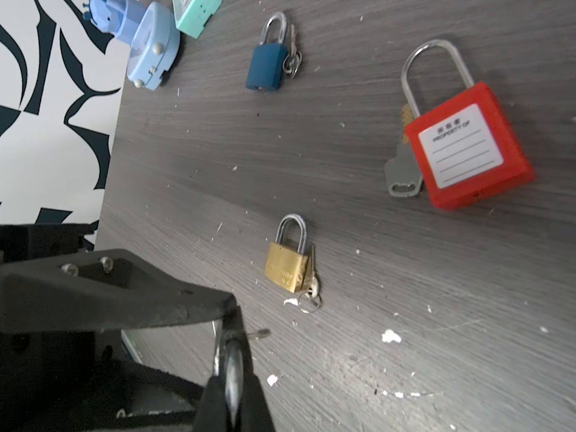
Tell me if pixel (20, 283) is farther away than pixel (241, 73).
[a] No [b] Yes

a

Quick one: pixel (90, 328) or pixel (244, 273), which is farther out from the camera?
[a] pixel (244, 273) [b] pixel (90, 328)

a

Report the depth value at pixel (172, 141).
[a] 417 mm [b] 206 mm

a

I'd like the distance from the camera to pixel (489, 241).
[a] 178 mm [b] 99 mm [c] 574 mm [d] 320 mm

a

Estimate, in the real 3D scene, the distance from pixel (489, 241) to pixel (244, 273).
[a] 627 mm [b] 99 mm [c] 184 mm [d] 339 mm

c

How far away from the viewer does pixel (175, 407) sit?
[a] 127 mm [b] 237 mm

a

